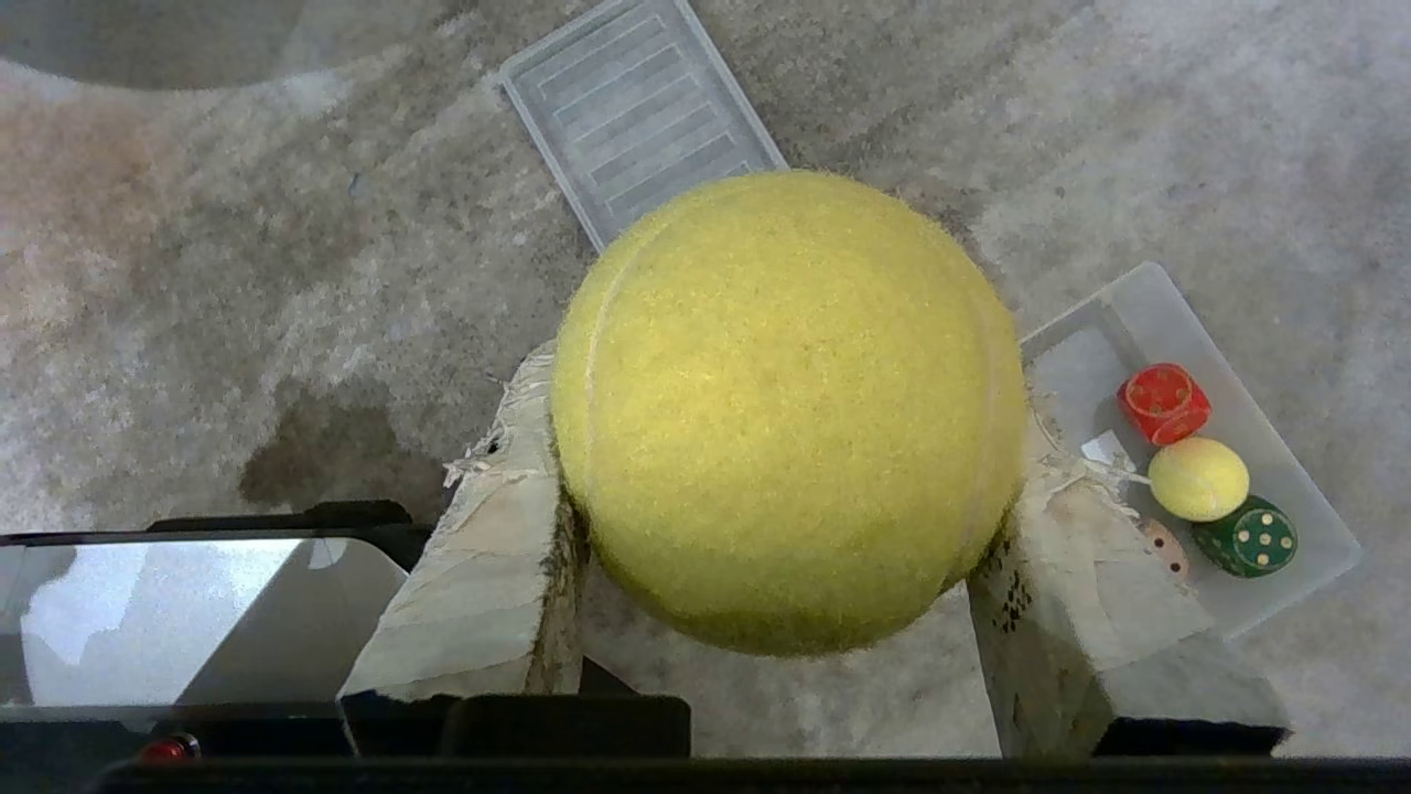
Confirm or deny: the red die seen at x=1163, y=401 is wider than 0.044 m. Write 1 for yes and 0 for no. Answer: 1
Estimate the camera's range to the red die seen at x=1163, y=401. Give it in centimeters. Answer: 54.8
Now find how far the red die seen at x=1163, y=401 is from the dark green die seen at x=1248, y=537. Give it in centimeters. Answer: 12.0
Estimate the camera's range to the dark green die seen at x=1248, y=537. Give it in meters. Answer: 0.539
